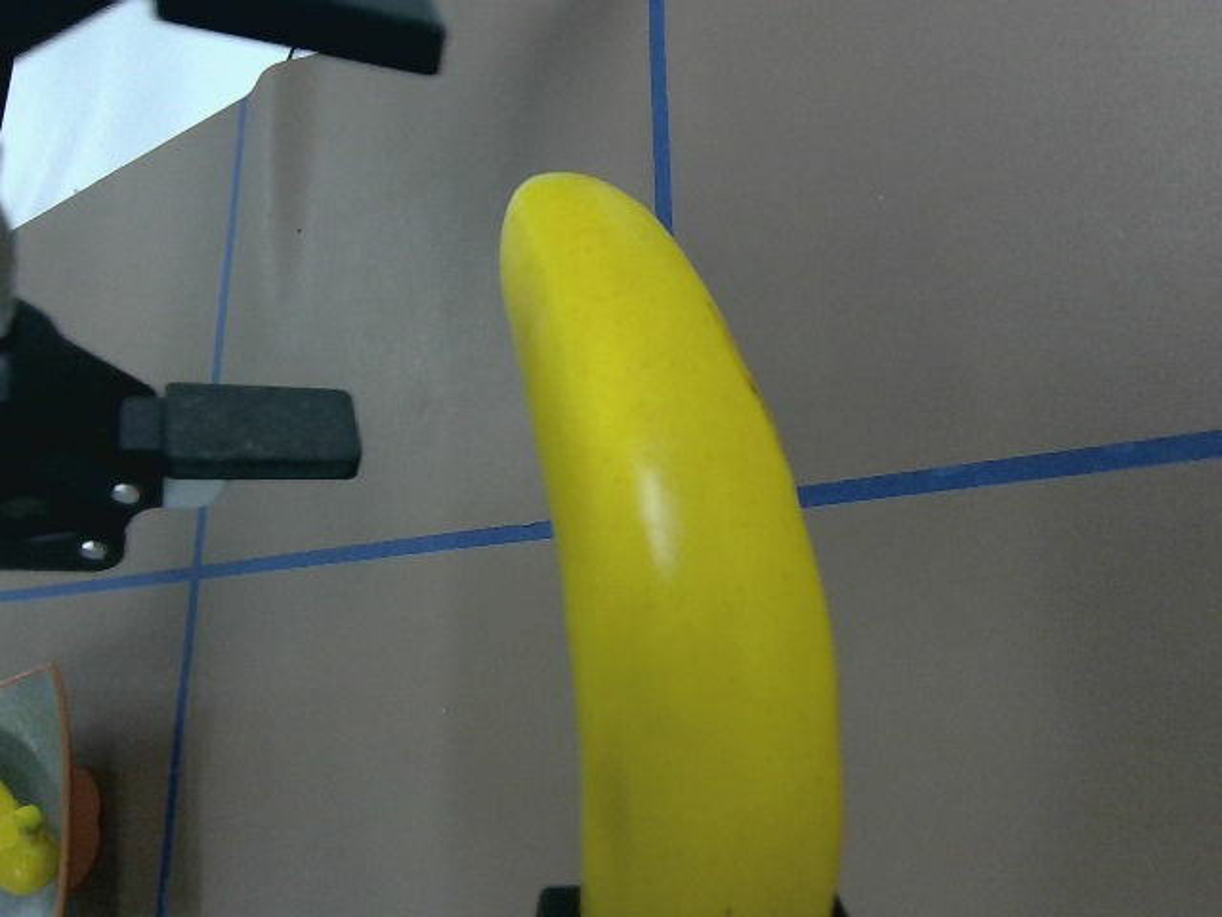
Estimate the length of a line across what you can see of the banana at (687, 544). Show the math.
True size ~ 3.2 cm
Opposite edges: (562, 561), (805, 530)
Size in pixels = sqrt((805 - 562)**2 + (561 - 530)**2) = 245 px
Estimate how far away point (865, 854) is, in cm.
36.1
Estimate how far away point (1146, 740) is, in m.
0.32
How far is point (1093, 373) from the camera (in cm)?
35.2
